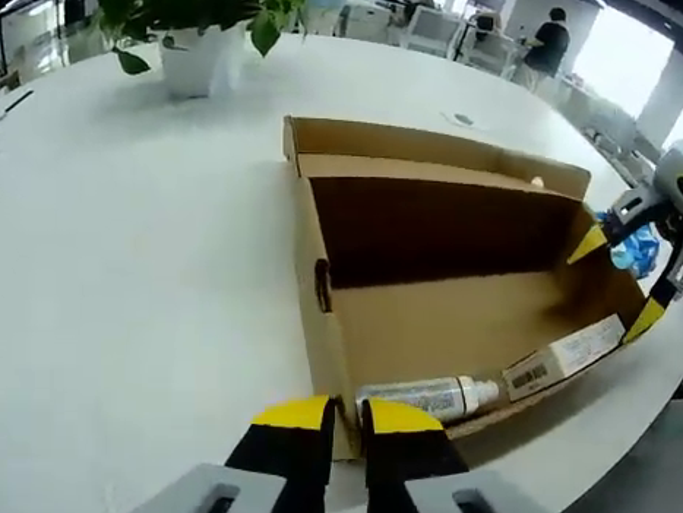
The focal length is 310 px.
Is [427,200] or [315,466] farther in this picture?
[427,200]

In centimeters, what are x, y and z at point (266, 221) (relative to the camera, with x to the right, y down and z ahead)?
(-6.8, -3.2, 27.5)

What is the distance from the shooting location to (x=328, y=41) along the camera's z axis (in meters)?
0.763

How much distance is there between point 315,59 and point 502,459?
0.780 m

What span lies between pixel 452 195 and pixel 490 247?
0.089 m

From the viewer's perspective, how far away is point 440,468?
0.062m

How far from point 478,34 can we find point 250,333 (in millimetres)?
3422

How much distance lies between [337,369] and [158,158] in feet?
1.099

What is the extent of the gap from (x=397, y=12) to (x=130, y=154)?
117.34 inches

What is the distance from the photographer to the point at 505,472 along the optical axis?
162 mm

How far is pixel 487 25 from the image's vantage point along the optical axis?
2119 mm

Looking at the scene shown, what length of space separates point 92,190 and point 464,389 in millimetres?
407

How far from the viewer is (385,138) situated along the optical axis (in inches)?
12.90

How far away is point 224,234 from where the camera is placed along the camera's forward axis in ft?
0.843

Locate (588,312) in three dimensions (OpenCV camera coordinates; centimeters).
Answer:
(25.9, 5.9, 24.3)

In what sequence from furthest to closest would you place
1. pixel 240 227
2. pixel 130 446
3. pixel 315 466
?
pixel 240 227
pixel 130 446
pixel 315 466

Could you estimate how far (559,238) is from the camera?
0.918ft

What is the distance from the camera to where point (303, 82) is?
1.653ft

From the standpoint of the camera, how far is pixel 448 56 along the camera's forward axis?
7.200 feet

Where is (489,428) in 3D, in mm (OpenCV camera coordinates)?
(109, 129, 184)

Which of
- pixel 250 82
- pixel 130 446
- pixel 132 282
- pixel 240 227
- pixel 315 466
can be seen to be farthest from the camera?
pixel 250 82

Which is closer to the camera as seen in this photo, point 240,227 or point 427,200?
point 427,200
